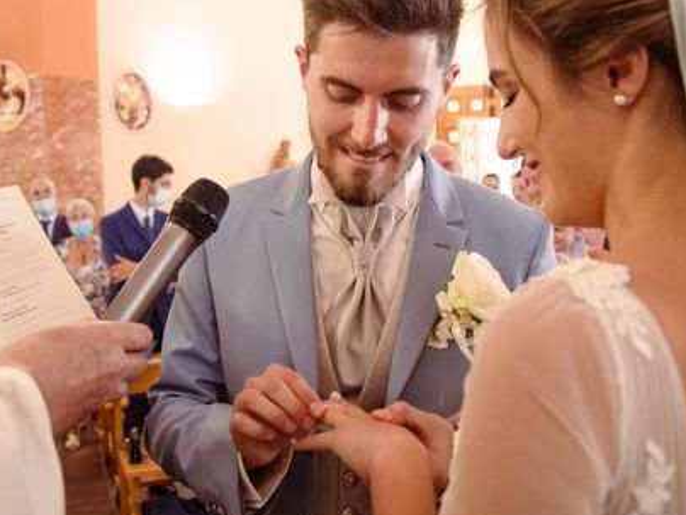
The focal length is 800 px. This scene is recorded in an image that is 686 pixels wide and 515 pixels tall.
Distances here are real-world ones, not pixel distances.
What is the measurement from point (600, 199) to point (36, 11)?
24.0ft

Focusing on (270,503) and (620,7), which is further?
(270,503)

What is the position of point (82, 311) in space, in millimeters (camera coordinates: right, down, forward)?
(-456, 94, 1430)

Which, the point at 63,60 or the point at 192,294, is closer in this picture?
the point at 192,294

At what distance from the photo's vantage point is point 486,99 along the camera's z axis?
11935mm

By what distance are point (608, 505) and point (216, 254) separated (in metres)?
1.14

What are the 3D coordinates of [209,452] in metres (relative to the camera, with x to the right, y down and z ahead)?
(-0.26, 0.38, 1.60)

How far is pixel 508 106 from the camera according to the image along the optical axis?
1.18 meters

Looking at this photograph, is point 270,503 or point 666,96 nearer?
point 666,96

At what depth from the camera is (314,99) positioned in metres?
1.86

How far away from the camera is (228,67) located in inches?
371

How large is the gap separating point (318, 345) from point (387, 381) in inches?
7.1

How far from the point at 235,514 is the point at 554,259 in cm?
99

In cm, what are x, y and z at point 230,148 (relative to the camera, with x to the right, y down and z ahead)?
(-133, -129, 951)

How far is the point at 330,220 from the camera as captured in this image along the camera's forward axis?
6.29 feet

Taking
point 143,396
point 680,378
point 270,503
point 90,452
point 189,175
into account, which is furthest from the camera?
point 189,175

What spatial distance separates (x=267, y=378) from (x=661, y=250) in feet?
2.35

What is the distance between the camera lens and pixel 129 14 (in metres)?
8.26

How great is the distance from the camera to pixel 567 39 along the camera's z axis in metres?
1.03

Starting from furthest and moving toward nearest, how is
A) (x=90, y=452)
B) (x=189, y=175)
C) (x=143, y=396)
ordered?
(x=189, y=175), (x=90, y=452), (x=143, y=396)

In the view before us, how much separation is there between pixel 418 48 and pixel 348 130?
24cm

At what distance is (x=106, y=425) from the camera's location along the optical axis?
244 inches

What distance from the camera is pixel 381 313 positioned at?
184 cm
